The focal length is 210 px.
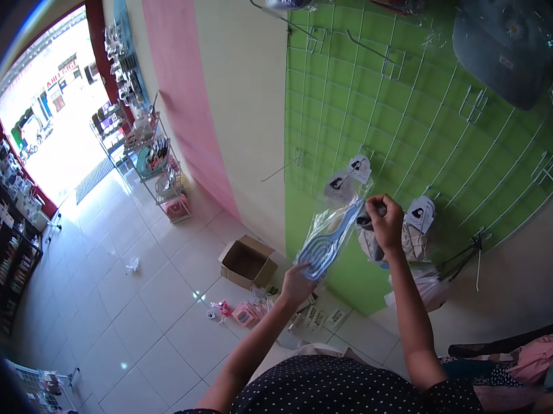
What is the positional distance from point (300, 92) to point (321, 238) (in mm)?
352

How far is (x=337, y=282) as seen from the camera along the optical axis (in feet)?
3.842

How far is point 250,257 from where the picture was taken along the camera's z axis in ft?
4.366

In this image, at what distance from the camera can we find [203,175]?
1.496 meters

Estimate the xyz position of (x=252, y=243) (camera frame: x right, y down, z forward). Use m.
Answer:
(-0.149, 0.223, 1.290)

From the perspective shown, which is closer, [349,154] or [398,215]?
[398,215]

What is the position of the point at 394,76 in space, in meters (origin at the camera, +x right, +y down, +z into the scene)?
(0.200, -0.235, 0.279)

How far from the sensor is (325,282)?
1219mm

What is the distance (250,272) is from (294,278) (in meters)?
1.033

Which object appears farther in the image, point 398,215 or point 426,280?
point 426,280

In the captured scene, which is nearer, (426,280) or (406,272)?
(406,272)

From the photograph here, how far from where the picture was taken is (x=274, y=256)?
122.1cm

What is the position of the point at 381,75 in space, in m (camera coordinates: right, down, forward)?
(0.184, -0.244, 0.298)

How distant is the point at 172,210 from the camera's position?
1519 mm

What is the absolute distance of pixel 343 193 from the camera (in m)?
0.415

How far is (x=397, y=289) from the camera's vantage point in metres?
0.306

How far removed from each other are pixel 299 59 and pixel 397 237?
432 millimetres

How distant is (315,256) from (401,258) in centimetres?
19.7

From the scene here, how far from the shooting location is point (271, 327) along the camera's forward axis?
0.375 meters

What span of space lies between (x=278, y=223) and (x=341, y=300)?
2.035 ft

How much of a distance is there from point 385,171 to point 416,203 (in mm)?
108
